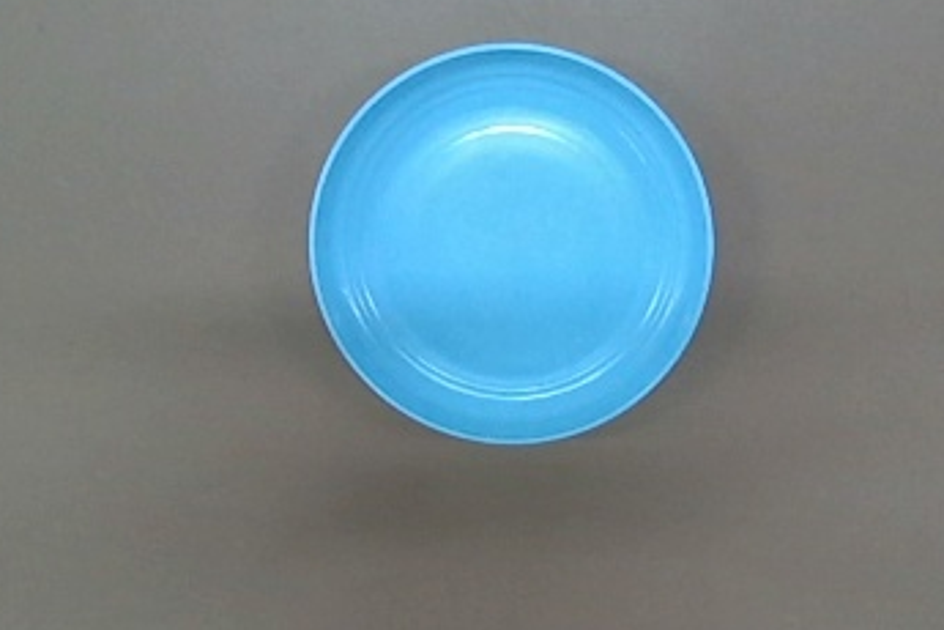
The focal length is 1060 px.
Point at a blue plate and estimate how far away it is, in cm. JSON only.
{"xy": [513, 242], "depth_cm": 53.8}
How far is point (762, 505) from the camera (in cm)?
58.2
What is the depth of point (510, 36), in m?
0.516
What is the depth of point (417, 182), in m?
0.529
